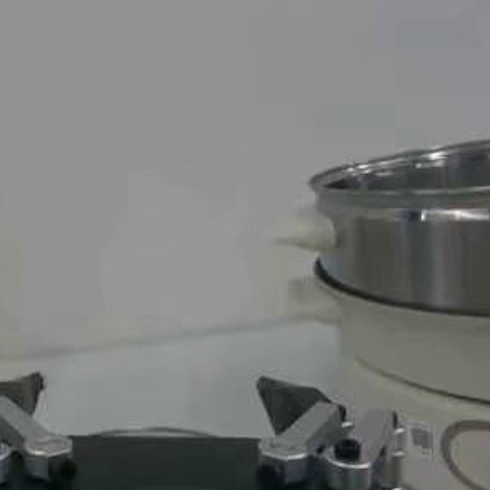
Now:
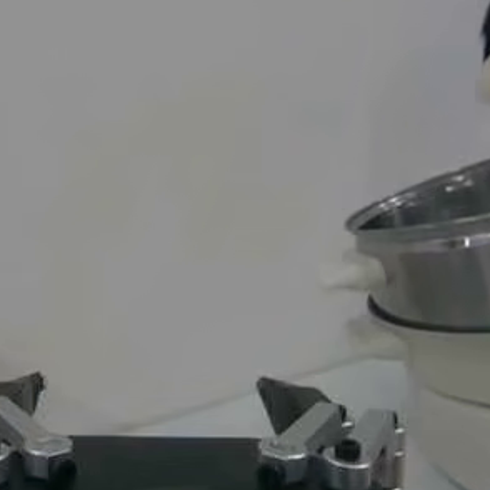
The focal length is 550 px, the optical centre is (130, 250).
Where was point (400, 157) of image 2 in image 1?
[382, 127]
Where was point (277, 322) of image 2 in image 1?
[226, 271]
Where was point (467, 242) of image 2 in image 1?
[423, 216]
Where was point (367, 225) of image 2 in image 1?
[330, 185]
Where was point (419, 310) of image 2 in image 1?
[361, 278]
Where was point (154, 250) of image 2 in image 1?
[116, 177]
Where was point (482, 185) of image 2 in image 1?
[453, 168]
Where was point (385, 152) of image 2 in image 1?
[368, 119]
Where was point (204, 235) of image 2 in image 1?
[170, 171]
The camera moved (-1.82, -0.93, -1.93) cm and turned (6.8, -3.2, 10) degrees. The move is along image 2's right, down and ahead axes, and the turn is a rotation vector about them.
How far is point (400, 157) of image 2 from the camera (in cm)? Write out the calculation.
In image 1: (382, 127)
Lens distortion: small
Without the rotation = (382, 127) rotated by (-6.8, 3.2, -10) degrees = (394, 147)
Shift in y = 147 - 157 = -10 px
Pixels from centre = 147 - 250 = -103 px
Depth = (focal length * move down - pixels from centre * move ahead) / shift = (550 * (-0.93) - (-103) * (-1.93)) / (-10) = (-511.5 - 198.79) / (-10) = -710.29 / (-10) = 71.0 cm
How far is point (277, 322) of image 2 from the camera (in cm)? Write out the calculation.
In image 1: (226, 271)
Lens distortion: small
Without the rotation = (226, 271) rotated by (-6.8, 3.2, -10) degrees = (267, 317)
Shift in x = 267 - 277 = -10 px
Pixels from centre = 267 - 130 = 137 px
Depth = (focal length * move right - pixels from centre * move ahead) / shift = (550 * (-1.82) - 137 * (-1.93)) / (-10) = (-1001 - (-264.41)) / (-10) = -736.59 / (-10) = 73.7 cm
